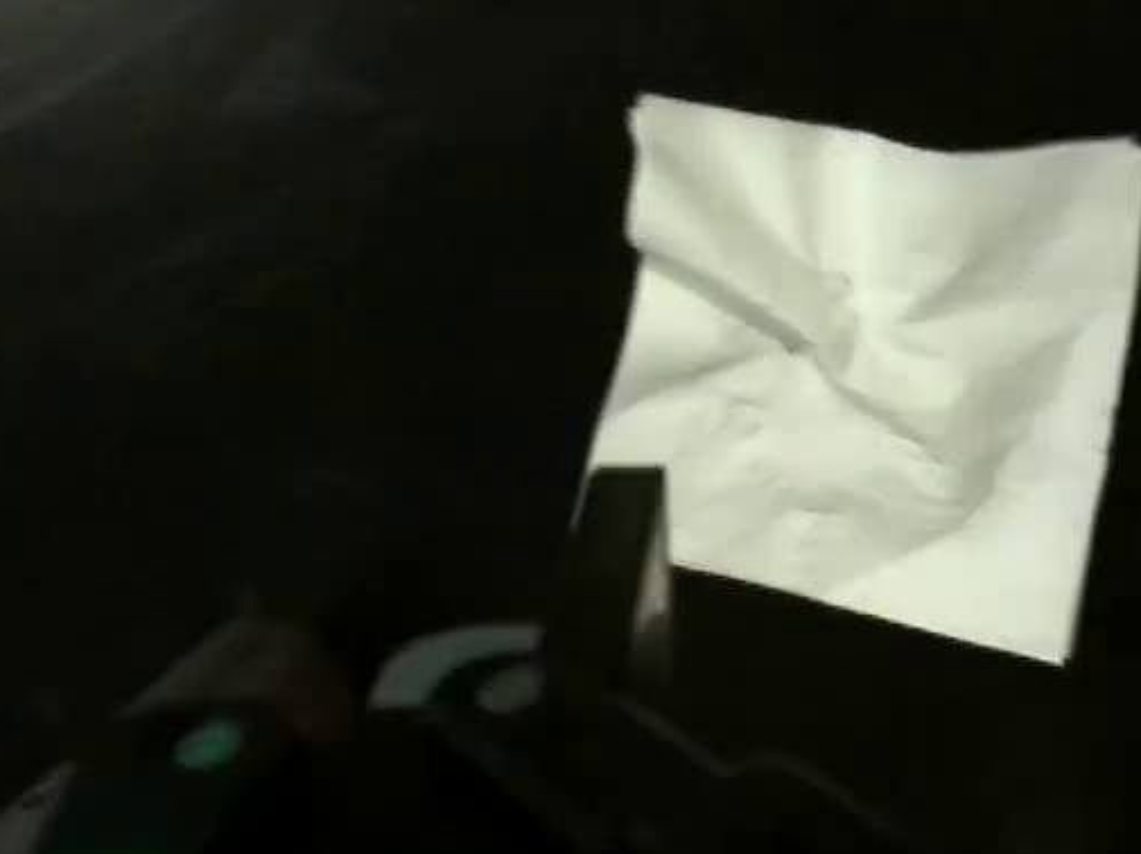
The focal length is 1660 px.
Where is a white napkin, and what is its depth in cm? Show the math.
Position in the image: (866, 380)
Edge pixels: (623, 345), (1115, 404)
Apparent size = √((1115 - 623)² + (404 - 345)²) = 496 px
Real size ≈ 15.5 cm
Distance = focal length × real size / apparent size = 1660 × 15.5 / 496 = 51.9 cm
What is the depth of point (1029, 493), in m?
0.528
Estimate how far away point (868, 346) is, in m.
0.513
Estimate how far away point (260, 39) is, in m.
0.503
